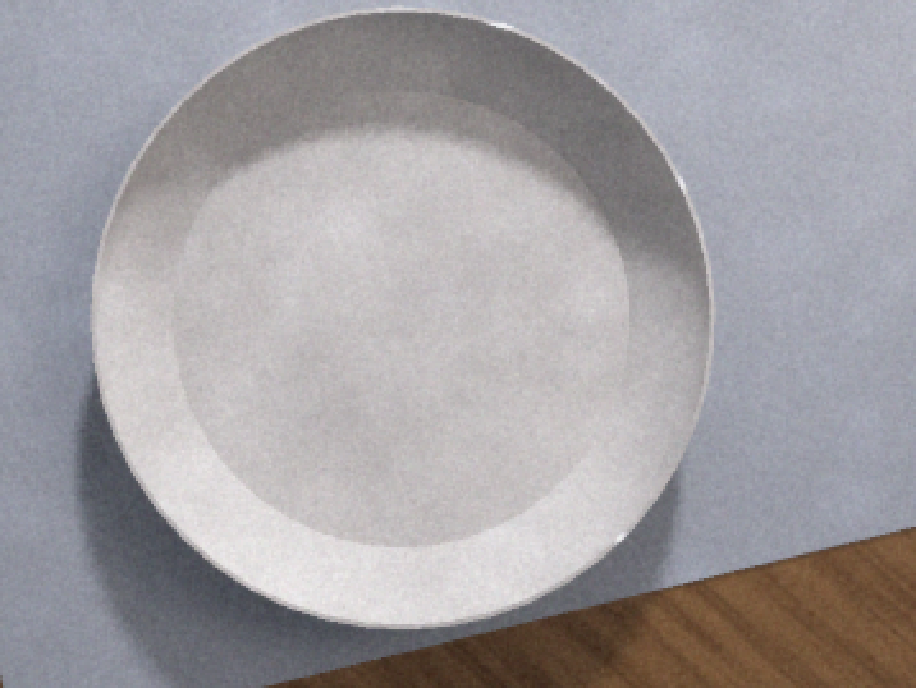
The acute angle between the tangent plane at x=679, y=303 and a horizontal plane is 43 deg.
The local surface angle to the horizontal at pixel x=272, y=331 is 0 deg.
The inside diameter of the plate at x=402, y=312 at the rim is 20.6 cm.
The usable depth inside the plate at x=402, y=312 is 2.0 cm.
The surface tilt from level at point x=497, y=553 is 34 deg.
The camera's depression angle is 85 deg.
